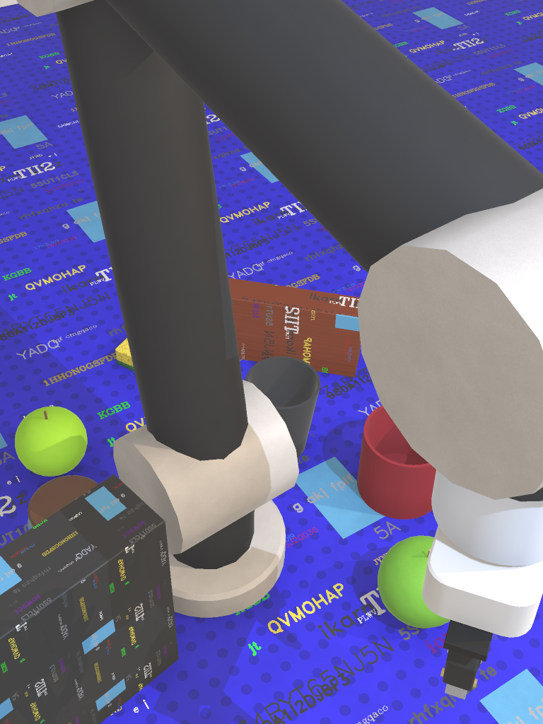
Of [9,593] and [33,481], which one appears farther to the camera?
[33,481]

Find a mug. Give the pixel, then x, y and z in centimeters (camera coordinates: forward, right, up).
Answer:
[389, 477], at (88.3, 11.3, -11.1)

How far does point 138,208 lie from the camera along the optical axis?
0.616 meters

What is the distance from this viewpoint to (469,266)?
329mm

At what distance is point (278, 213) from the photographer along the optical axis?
130.8cm

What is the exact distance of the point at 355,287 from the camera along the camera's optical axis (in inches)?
46.82

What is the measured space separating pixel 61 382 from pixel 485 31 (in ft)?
3.837

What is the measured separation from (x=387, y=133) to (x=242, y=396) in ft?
1.248

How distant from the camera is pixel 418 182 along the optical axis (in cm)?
38.2

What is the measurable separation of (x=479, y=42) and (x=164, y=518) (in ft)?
4.303

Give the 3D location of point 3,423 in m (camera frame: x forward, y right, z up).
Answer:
(1.005, -0.292, -0.067)

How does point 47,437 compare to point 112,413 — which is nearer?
point 47,437

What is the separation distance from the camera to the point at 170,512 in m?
0.736

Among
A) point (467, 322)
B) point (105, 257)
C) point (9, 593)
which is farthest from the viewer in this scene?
point (105, 257)

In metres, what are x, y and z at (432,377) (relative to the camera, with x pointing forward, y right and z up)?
(0.374, 0.065, -0.006)

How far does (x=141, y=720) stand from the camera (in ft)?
2.510

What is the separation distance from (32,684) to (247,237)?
0.741 meters

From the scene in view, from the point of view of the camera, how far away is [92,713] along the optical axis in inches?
29.21
